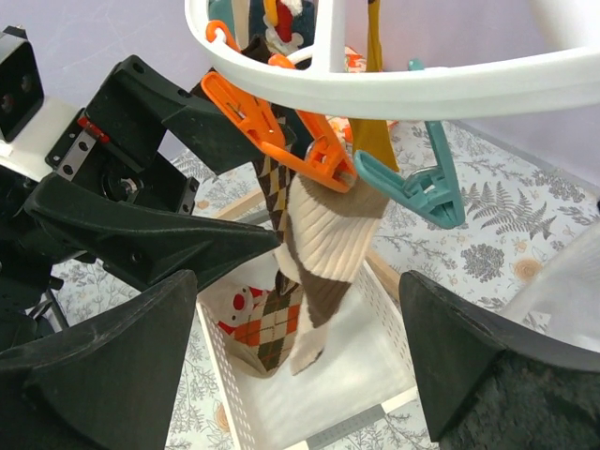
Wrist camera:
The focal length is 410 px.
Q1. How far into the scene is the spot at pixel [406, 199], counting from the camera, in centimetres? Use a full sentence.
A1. The depth of the spot at pixel [406, 199] is 15.6 centimetres.

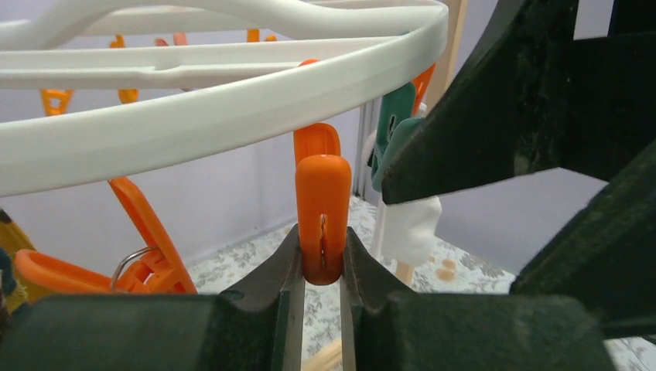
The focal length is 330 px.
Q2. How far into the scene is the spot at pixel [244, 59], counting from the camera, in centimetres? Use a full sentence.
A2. The depth of the spot at pixel [244, 59] is 11.9 centimetres.

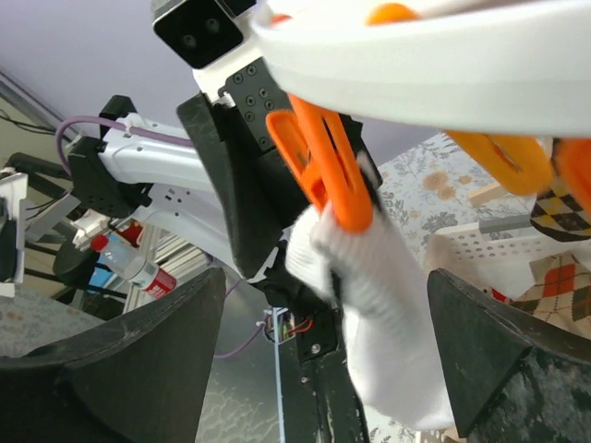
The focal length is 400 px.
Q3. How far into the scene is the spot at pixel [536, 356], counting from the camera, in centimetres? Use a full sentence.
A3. The depth of the spot at pixel [536, 356] is 6.8 centimetres.

